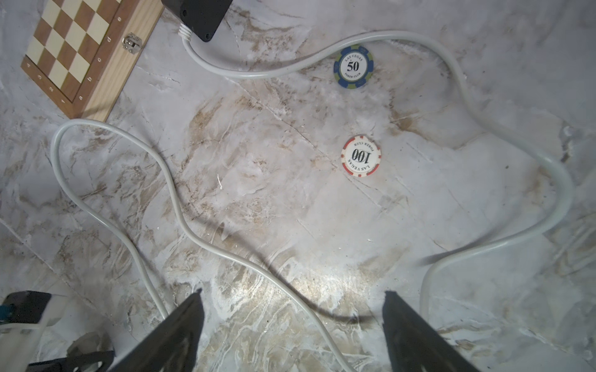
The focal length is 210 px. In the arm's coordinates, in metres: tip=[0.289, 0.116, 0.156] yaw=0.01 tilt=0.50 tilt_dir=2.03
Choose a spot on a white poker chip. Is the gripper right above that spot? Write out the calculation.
White poker chip: pixel (361, 152)
Where the gripper would land: (324, 231)
Gap right in the picture: about 0.038 m
Gap up in the picture: about 0.081 m
Picture right, in the arm's axes = (cos(yaw), sin(yaw)) = (cos(0.01), sin(0.01)) = (1.000, 0.010)
Picture up, in the arm's axes = (-sin(yaw), cos(yaw)) = (-0.010, 1.000)
Move = gap right * picture right + gap up * picture up = 0.038 * (1.000, 0.010) + 0.081 * (-0.010, 1.000) = (0.037, 0.081) m
Target = tip + move = (0.289, 0.116) + (0.037, 0.081) = (0.326, 0.197) m
Length of the move = sqrt(0.037^2 + 0.081^2) = 0.089 m
Lined up (within 0.02 m)? 0.089 >= 0.02, so no
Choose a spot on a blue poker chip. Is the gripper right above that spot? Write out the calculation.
Blue poker chip: pixel (354, 64)
Where the gripper would land: (324, 231)
Gap right in the picture: about 0.031 m
Gap up in the picture: about 0.166 m
Picture right, in the arm's axes = (cos(yaw), sin(yaw)) = (cos(0.01), sin(0.01)) = (1.000, 0.010)
Picture up, in the arm's axes = (-sin(yaw), cos(yaw)) = (-0.010, 1.000)
Move = gap right * picture right + gap up * picture up = 0.031 * (1.000, 0.010) + 0.166 * (-0.010, 1.000) = (0.029, 0.166) m
Target = tip + move = (0.289, 0.116) + (0.029, 0.166) = (0.318, 0.282) m
Length of the move = sqrt(0.029^2 + 0.166^2) = 0.169 m
Lined up (within 0.02 m)? 0.169 >= 0.02, so no
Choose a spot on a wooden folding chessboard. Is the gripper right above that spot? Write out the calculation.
Wooden folding chessboard: pixel (77, 62)
Where the gripper would land: (324, 231)
Gap right in the picture: about -0.299 m
Gap up in the picture: about 0.188 m
Picture right, in the arm's axes = (cos(yaw), sin(yaw)) = (cos(0.01), sin(0.01)) = (1.000, 0.010)
Picture up, in the arm's axes = (-sin(yaw), cos(yaw)) = (-0.010, 1.000)
Move = gap right * picture right + gap up * picture up = -0.299 * (1.000, 0.010) + 0.188 * (-0.010, 1.000) = (-0.301, 0.185) m
Target = tip + move = (0.289, 0.116) + (-0.301, 0.185) = (-0.012, 0.301) m
Length of the move = sqrt((-0.301)^2 + 0.185^2) = 0.353 m
Lined up (within 0.02 m)? 0.353 >= 0.02, so no
